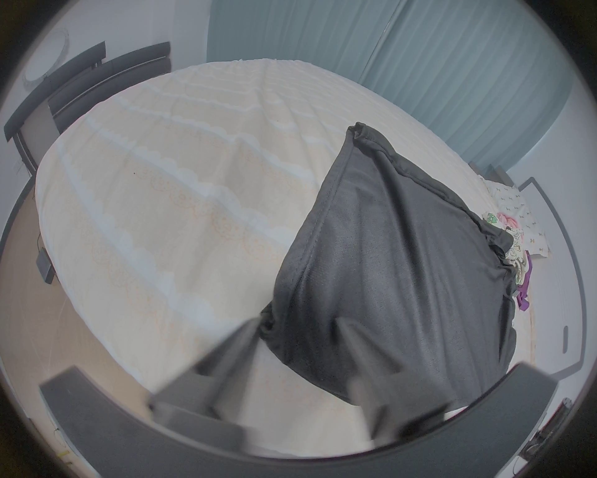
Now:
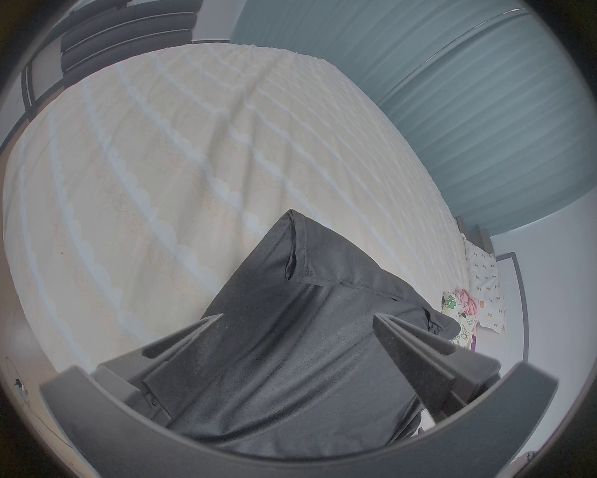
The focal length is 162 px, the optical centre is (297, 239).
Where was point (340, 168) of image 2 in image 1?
[354, 117]
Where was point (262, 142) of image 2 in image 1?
[292, 105]
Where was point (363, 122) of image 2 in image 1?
[354, 94]
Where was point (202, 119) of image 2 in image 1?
[242, 97]
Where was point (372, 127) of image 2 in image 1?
[363, 97]
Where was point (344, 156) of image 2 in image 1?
[353, 112]
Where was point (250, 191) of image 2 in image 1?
[301, 125]
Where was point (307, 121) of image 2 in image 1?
[314, 95]
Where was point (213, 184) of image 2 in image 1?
[273, 122]
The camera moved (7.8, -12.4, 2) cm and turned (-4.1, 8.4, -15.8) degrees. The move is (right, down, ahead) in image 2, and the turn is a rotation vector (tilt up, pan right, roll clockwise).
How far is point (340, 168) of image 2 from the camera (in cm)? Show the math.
Same point in image 1: (354, 117)
Lens distortion: too large to triangulate
Depth ≈ 28.5 cm
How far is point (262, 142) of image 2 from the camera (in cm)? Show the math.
Same point in image 1: (292, 105)
Lens distortion: too large to triangulate
Depth ≈ 21.1 cm
